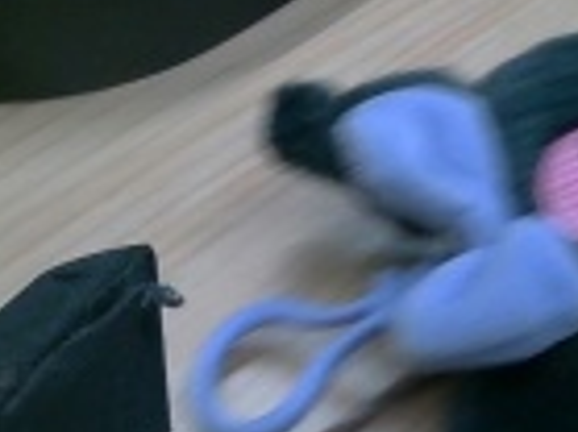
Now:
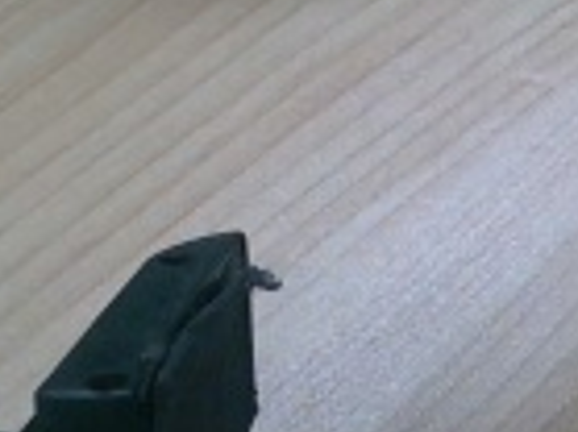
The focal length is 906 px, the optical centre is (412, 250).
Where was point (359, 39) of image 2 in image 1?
[74, 187]
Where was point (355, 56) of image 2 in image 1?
[68, 201]
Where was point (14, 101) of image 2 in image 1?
out of view
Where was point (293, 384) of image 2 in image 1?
out of view
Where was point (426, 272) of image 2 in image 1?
hidden
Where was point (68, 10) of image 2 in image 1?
out of view
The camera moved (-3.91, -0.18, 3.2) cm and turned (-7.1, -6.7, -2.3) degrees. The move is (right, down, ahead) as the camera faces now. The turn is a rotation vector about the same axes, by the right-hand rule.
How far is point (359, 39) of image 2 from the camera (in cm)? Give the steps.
Match in image 1: (74, 187)
Lens distortion: small
With the camera's turn undone = (74, 187) rotated by (7.1, 6.7, 2.3) degrees = (191, 66)
Parallax in x = 191 - 359 = -168 px
Pixels from centre = 191 - 412 = -221 px
Depth = (focal length * move right - pixels from centre * move ahead) / parallax = (906 * (-3.91) - (-221) * 3.2) / (-168) = (-3542.46 - (-707.2)) / (-168) = -2835.26 / (-168) = 16.9 cm
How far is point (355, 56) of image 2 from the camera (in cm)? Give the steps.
Match in image 1: (68, 201)
Lens distortion: small
With the camera's turn undone = (68, 201) rotated by (7.1, 6.7, 2.3) degrees = (185, 79)
Parallax in x = 185 - 355 = -170 px
Pixels from centre = 185 - 412 = -227 px
Depth = (focal length * move right - pixels from centre * move ahead) / parallax = (906 * (-3.91) - (-227) * 3.2) / (-170) = (-3542.46 - (-726.4)) / (-170) = -2816.06 / (-170) = 16.6 cm
